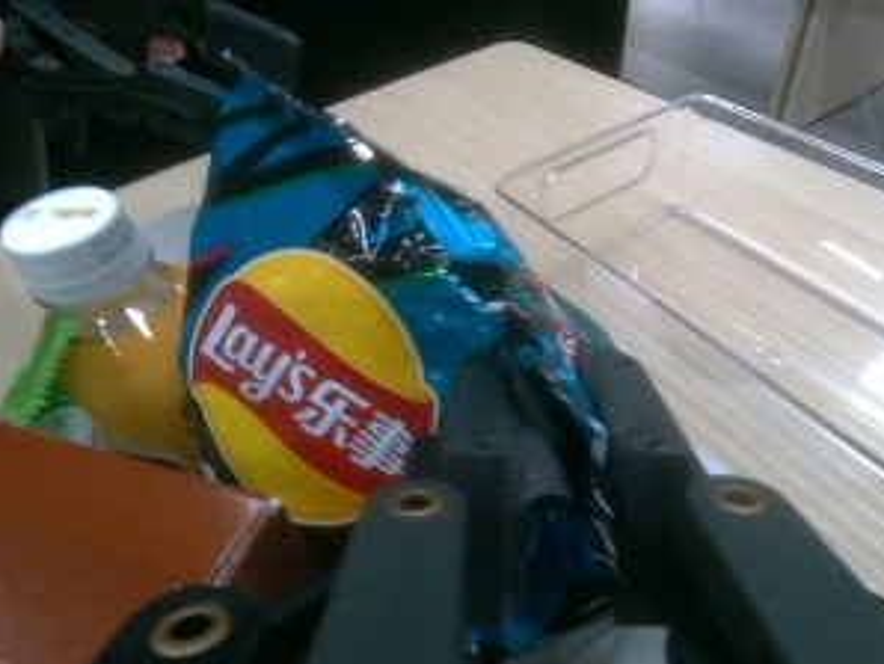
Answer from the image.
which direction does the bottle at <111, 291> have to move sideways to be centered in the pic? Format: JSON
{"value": "right"}
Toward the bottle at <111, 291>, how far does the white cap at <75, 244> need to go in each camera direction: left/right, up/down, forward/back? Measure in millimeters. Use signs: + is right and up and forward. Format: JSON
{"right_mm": 3, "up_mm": -11, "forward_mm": 10}
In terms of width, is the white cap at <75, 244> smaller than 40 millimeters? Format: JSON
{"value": true}
